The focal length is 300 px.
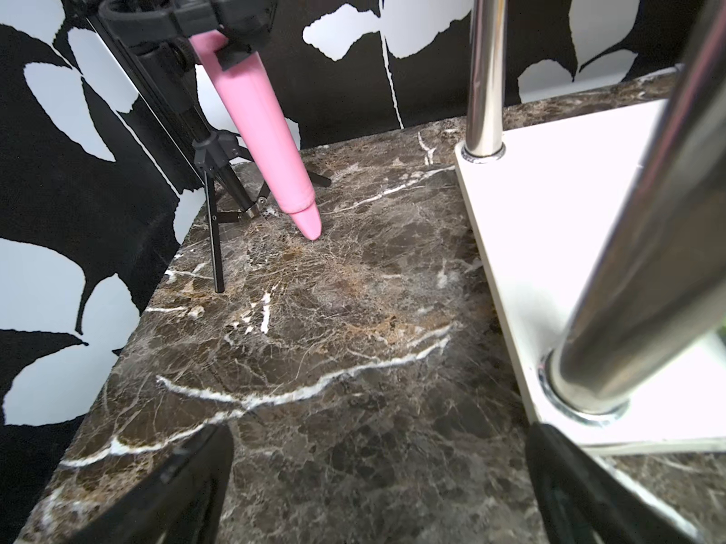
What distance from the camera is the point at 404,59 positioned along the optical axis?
37.0 centimetres

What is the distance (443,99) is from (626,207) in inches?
15.54

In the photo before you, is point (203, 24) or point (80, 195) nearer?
point (203, 24)

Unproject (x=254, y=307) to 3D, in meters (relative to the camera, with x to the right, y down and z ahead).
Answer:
(-0.093, 0.028, 0.271)

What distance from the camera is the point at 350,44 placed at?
364mm

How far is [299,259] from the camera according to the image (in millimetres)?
294

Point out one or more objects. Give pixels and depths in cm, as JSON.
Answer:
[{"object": "worktop", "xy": [327, 330], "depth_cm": 23.8}]

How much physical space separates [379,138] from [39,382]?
402 millimetres

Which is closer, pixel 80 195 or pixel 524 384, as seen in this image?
pixel 524 384

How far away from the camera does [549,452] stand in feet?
0.277

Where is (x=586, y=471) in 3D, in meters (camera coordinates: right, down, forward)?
(0.053, 0.044, 0.071)

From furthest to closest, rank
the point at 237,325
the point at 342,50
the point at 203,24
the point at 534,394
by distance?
the point at 342,50
the point at 237,325
the point at 203,24
the point at 534,394

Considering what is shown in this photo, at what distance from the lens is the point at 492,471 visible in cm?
15.9

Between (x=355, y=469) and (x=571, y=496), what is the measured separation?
12.7 centimetres

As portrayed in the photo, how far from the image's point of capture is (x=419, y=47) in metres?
0.361

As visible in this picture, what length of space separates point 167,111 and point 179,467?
0.468 meters

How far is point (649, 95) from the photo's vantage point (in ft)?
1.022

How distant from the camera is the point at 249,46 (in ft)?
0.567
